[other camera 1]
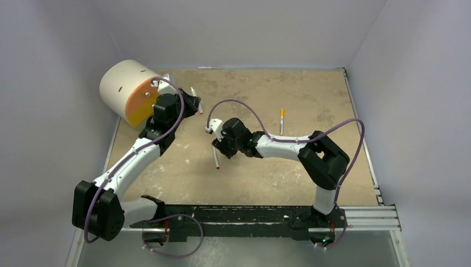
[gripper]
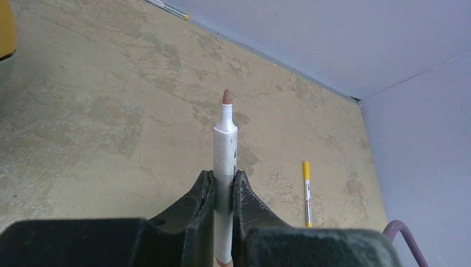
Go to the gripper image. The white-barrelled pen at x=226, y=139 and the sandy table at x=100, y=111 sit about 28.6 cm from each other.
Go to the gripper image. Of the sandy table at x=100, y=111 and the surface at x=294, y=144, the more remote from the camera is the surface at x=294, y=144.
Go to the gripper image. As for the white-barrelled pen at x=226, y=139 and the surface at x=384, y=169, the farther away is the surface at x=384, y=169.
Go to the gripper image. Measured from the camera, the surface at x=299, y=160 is 54.9 cm away.
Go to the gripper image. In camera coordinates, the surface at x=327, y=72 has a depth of 72.1 cm.
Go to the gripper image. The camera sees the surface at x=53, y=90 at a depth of 30.7 cm.
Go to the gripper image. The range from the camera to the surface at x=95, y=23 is 36.9 cm.
